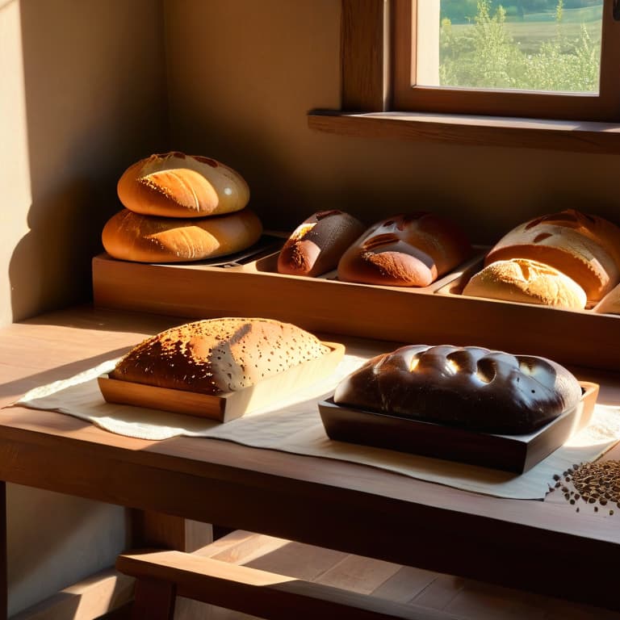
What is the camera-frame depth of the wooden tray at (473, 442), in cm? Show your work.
Edges: (325, 434), (591, 416)
True span parallel to the image plane ≈ 37.8 cm
Span in the image = √((591 − 325)² + (434 − 416)²) = 267 px
Focal length ≈ 1030 px
Distance from the camera = focal length × true span ÷ span in the image = 1030 × 37.8 ÷ 267 = 145.8 cm
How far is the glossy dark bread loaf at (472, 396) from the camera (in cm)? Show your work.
Edges: (356, 369), (575, 405)
True span parallel to the image plane ≈ 31.8 cm
Span in the image = √((575 − 356)² + (405 − 369)²) = 222 px
Distance from the camera = focal length × true span ÷ span in the image = 1030 × 31.8 ÷ 222 = 147.5 cm
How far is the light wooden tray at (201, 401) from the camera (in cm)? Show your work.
Edges: (100, 392), (344, 356)
True span parallel to the image plane ≈ 39.3 cm
Span in the image = √((344 − 100)² + (392 − 356)²) = 247 px
Distance from the camera = focal length × true span ÷ span in the image = 1030 × 39.3 ÷ 247 = 163.9 cm
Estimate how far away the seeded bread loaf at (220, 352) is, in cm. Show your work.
Edges: (112, 370), (329, 352)
True span parallel to the image plane ≈ 35.1 cm
Span in the image = √((329 − 112)² + (370 − 352)²) = 218 px
Distance from the camera = focal length × true span ÷ span in the image = 1030 × 35.1 ÷ 218 = 165.8 cm
